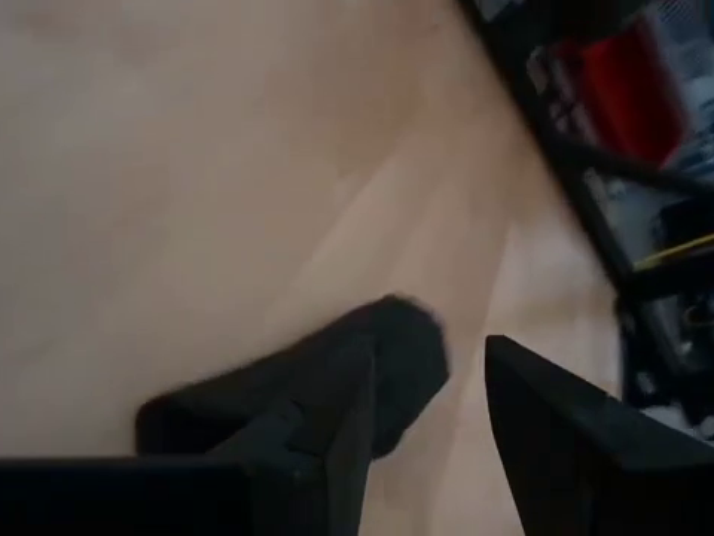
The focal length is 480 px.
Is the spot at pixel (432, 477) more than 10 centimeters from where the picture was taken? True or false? true
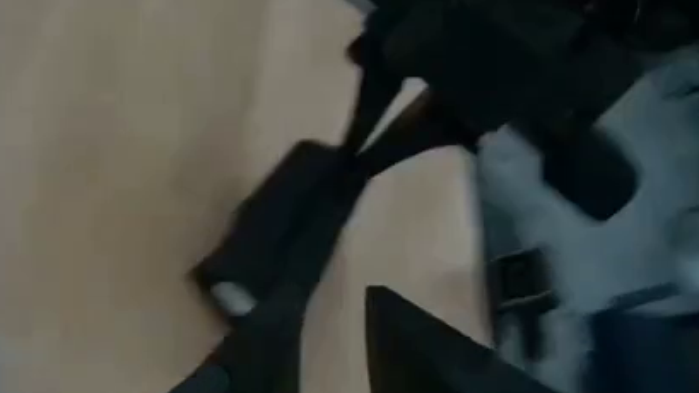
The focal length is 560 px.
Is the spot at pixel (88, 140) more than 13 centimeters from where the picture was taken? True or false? true
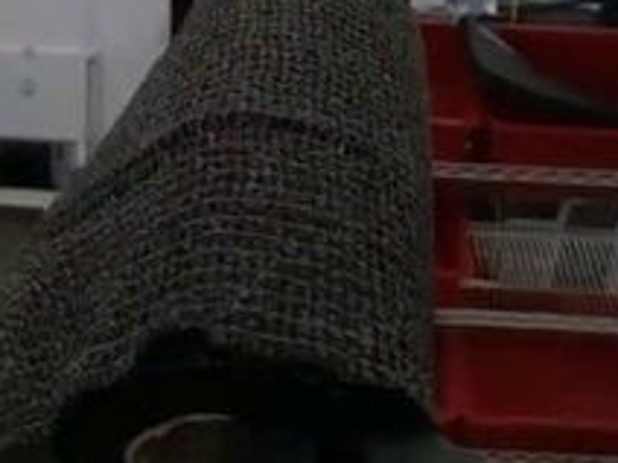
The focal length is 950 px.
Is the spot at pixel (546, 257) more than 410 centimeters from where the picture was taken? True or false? false
